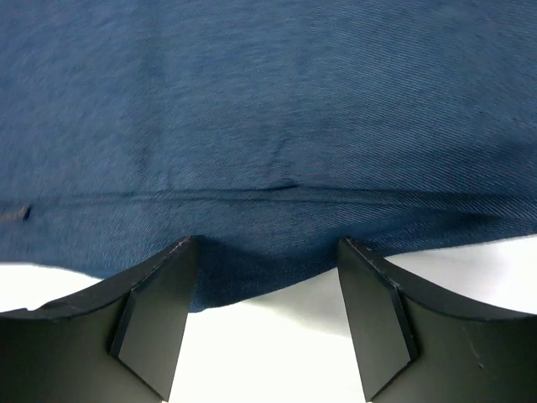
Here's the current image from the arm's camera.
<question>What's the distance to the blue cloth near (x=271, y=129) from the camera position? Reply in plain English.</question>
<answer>From the lens, the blue cloth near (x=271, y=129) is about 0.132 m away.</answer>
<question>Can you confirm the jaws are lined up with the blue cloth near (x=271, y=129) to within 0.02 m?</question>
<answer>no</answer>
